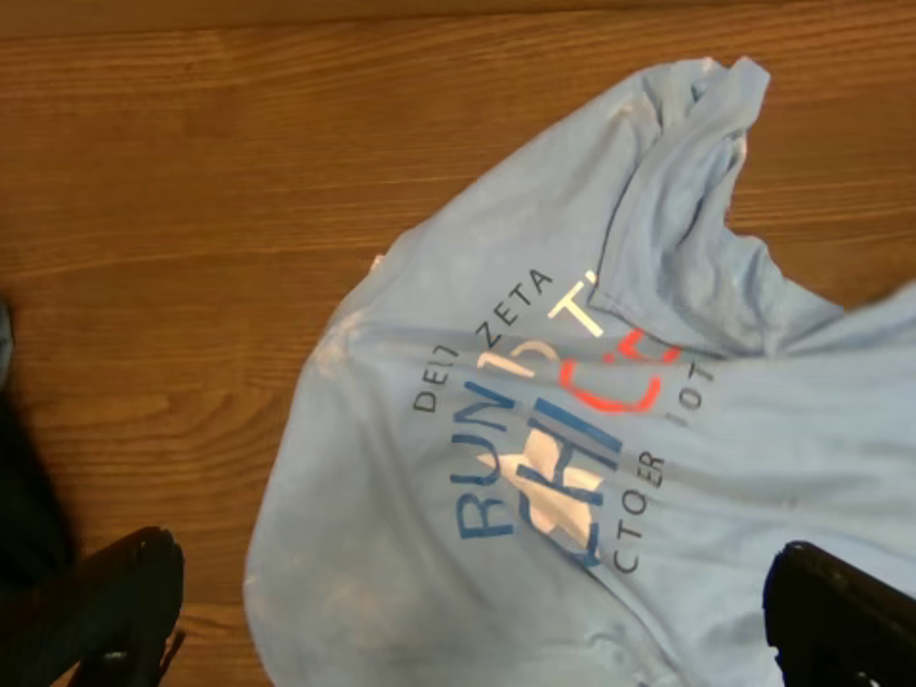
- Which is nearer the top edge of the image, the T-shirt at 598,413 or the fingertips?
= the T-shirt at 598,413
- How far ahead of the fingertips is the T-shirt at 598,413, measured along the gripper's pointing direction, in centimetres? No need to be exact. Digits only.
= 23
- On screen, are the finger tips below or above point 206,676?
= above
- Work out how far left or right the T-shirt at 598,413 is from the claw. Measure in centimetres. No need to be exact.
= right by 7
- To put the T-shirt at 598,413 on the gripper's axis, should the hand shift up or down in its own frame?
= down
